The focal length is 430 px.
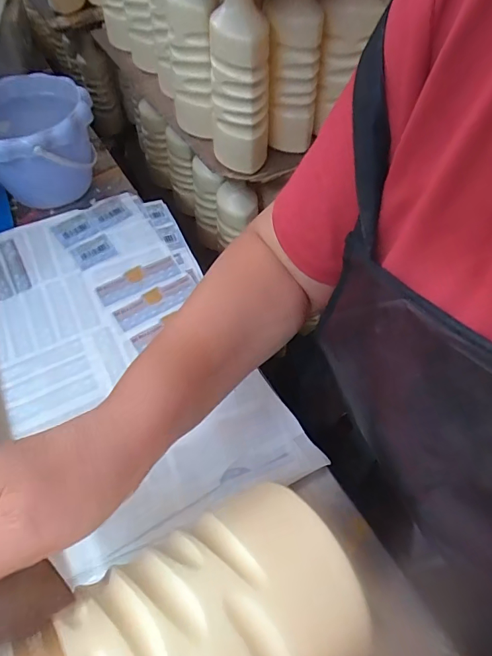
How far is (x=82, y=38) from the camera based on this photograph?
1074 mm

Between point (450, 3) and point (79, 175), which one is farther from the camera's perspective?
point (79, 175)

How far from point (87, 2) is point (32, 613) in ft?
4.21

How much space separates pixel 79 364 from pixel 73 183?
0.25m

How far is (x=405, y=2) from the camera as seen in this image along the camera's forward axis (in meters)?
0.21

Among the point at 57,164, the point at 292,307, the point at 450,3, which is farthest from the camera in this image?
the point at 57,164

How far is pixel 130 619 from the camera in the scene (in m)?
0.20

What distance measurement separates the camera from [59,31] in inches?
42.83

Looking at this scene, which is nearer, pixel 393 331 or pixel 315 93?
pixel 393 331

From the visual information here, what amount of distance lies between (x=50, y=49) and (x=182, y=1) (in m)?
0.91

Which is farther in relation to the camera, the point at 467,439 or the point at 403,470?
the point at 403,470

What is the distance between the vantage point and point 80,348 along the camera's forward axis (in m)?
0.45

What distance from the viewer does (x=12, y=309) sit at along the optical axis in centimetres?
48.2

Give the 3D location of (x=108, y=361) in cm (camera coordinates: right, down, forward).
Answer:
(-14.0, 3.4, 44.1)

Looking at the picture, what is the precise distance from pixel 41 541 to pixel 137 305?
318 millimetres

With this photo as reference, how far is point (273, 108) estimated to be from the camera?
0.58m

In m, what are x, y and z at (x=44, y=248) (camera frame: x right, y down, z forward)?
(-0.248, -0.097, 0.535)

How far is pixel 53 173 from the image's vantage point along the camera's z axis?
0.52 meters

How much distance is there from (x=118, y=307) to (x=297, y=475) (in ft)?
0.86

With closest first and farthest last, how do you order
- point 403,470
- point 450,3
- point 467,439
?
point 450,3
point 467,439
point 403,470

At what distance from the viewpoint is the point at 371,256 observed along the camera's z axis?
0.25 meters

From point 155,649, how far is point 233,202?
2.085ft

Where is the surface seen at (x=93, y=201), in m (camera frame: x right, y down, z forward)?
(-0.205, -0.170, 0.583)
